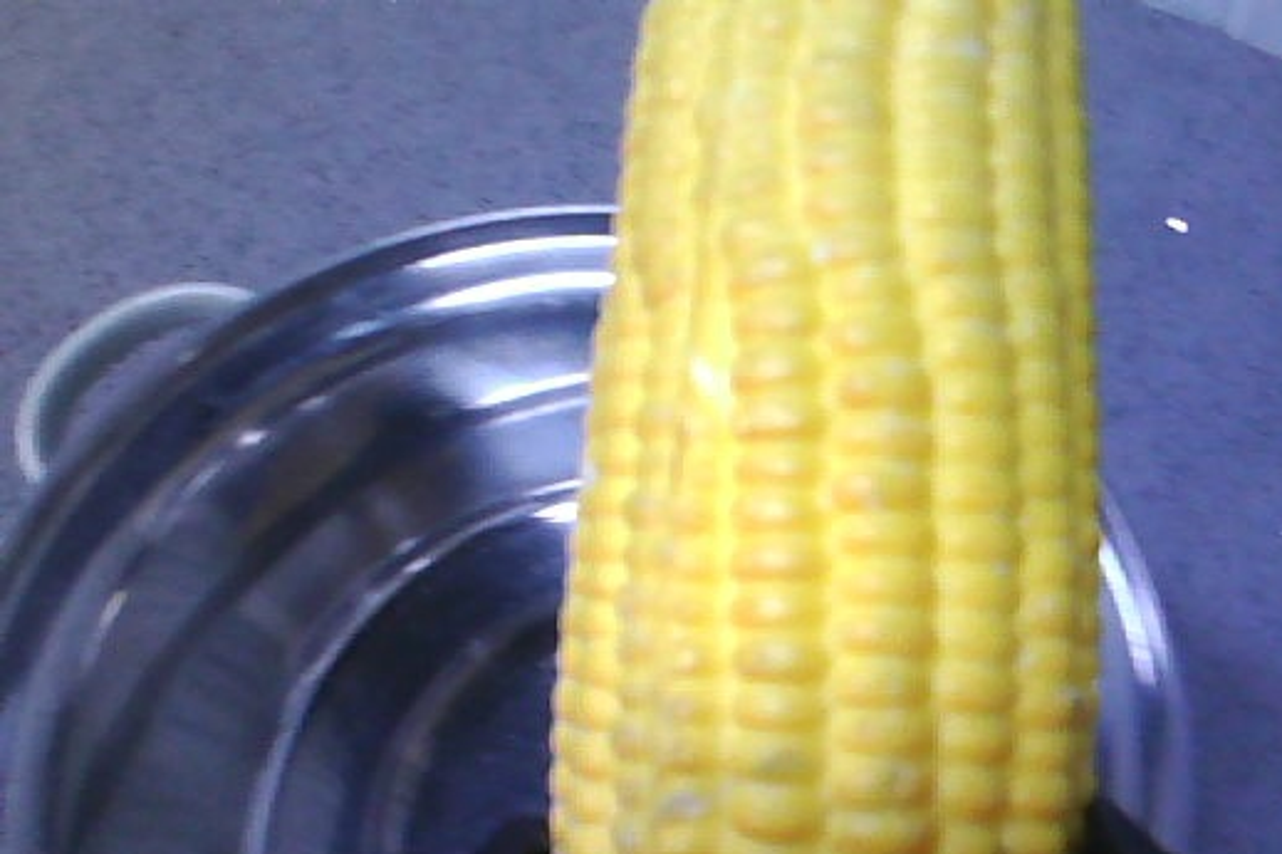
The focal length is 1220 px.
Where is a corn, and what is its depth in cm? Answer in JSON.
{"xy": [822, 778], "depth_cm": 8.1}
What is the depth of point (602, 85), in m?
0.503
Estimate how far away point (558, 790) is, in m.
0.095
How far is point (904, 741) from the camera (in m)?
0.081
